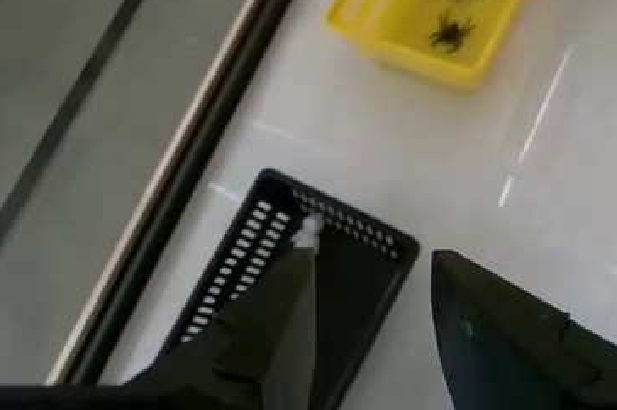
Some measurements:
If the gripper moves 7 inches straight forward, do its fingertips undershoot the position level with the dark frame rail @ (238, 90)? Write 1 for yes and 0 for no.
1
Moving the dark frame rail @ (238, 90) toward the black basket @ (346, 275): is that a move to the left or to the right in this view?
right
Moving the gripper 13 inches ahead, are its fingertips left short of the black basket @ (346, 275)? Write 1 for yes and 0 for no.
0
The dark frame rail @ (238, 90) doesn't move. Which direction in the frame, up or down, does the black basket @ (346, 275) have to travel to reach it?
up
